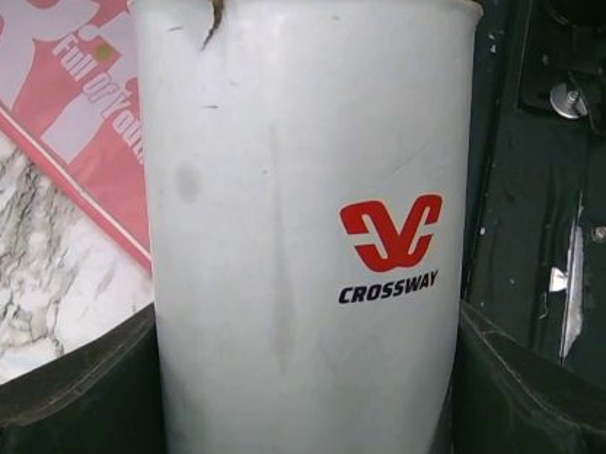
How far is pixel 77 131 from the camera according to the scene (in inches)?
14.73

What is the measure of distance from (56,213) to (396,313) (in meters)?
0.33

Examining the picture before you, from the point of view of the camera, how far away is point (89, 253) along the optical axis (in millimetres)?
366

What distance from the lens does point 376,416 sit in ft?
0.32

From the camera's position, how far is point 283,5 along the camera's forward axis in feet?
0.26

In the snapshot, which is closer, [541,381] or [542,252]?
[541,381]

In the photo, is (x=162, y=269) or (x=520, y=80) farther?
(x=520, y=80)

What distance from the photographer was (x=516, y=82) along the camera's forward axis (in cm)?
40.0

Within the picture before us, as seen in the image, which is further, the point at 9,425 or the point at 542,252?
the point at 542,252

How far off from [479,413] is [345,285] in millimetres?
39

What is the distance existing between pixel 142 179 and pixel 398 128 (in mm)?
290

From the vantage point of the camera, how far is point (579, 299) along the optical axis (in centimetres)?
33.8

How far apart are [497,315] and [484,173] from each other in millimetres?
99

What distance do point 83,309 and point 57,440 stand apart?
0.955 ft

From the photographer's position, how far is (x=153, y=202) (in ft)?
0.33

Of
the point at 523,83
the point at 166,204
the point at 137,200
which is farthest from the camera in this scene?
the point at 523,83

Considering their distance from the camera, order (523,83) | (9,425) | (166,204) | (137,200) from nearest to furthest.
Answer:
1. (9,425)
2. (166,204)
3. (137,200)
4. (523,83)

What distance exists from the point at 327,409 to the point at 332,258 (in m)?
0.03

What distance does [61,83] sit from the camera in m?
0.38

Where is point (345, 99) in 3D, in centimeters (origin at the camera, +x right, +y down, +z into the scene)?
(0.6, -1.8, 8.3)

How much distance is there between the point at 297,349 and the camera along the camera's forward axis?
92 millimetres

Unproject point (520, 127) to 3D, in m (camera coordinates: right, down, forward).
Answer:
(0.151, -0.069, 0.387)

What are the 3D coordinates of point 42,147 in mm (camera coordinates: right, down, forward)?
(-167, -51, 378)
